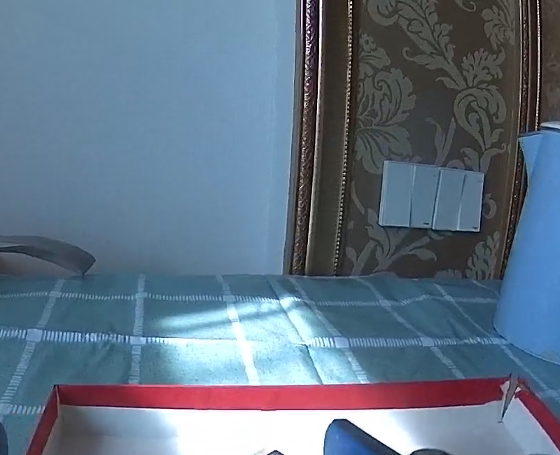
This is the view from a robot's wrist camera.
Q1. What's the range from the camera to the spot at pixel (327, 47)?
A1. The estimated depth of the spot at pixel (327, 47) from the camera is 65.1 centimetres.

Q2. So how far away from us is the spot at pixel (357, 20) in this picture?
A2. In camera coordinates, the spot at pixel (357, 20) has a depth of 66.3 centimetres.

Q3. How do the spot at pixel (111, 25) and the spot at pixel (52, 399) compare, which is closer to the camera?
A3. Of the spot at pixel (111, 25) and the spot at pixel (52, 399), the camera is closer to the spot at pixel (52, 399).

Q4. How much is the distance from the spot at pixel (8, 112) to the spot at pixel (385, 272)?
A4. The spot at pixel (8, 112) and the spot at pixel (385, 272) sit about 57.5 centimetres from each other.

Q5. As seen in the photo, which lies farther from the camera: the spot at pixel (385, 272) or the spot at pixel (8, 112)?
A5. Of the spot at pixel (385, 272) and the spot at pixel (8, 112), the camera is farther from the spot at pixel (385, 272).

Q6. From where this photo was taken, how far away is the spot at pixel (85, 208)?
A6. The distance between the lens and the spot at pixel (85, 208) is 67.3 centimetres.

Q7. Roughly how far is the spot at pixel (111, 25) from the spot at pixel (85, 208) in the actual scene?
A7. distance from the spot at pixel (111, 25) to the spot at pixel (85, 208) is roughly 25.4 centimetres

